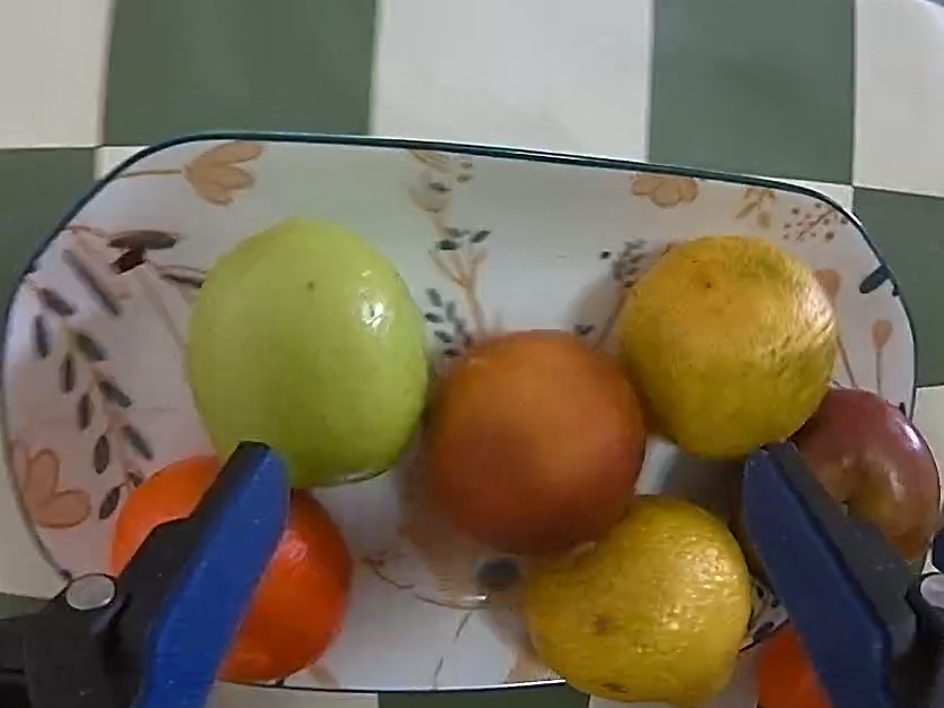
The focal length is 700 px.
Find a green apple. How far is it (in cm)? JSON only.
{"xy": [302, 337], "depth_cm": 13.3}
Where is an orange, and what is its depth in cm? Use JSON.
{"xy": [289, 628], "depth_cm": 13.8}
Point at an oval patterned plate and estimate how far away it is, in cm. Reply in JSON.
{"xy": [503, 240], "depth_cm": 18.3}
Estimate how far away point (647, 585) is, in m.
0.149
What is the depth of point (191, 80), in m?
0.171
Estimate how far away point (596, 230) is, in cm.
18.4
